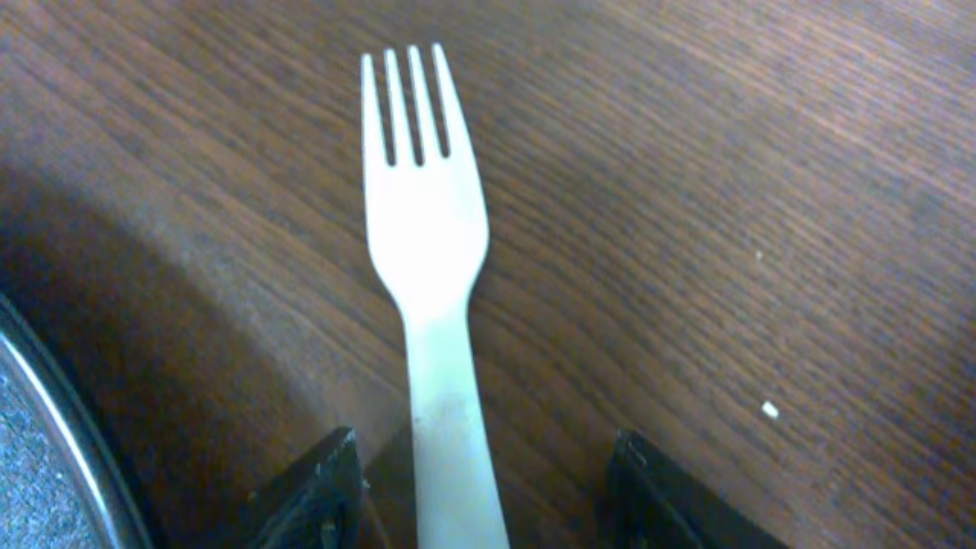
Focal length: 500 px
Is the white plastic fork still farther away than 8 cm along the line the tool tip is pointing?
no
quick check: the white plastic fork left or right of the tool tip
left
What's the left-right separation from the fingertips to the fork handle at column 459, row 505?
left by 0.5 cm
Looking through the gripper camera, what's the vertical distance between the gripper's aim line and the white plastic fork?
up by 3.9 cm
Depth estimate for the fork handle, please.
9.8 cm
